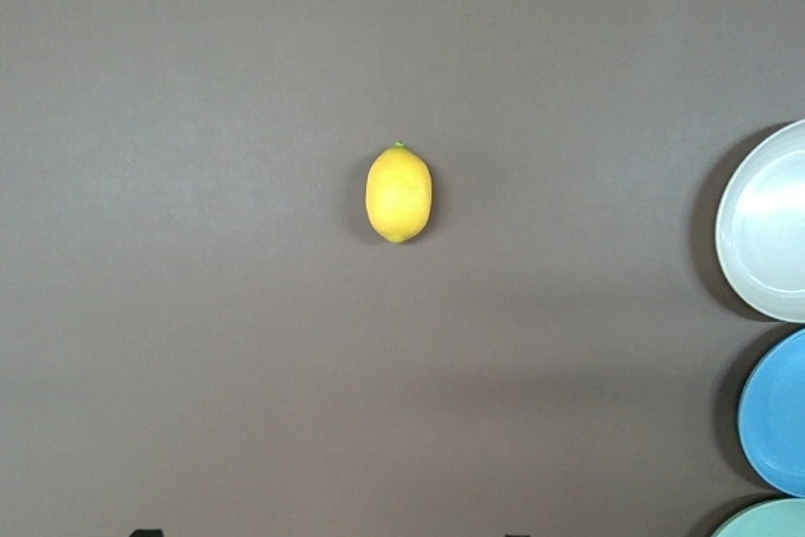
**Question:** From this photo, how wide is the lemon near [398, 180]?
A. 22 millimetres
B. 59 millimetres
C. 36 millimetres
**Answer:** B. 59 millimetres

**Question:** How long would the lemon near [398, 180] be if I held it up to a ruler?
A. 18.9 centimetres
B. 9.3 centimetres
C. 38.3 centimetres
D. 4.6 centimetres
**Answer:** B. 9.3 centimetres

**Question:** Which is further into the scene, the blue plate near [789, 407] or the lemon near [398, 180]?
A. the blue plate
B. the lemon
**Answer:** A. the blue plate

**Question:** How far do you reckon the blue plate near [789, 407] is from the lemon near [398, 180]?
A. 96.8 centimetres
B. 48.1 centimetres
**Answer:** B. 48.1 centimetres

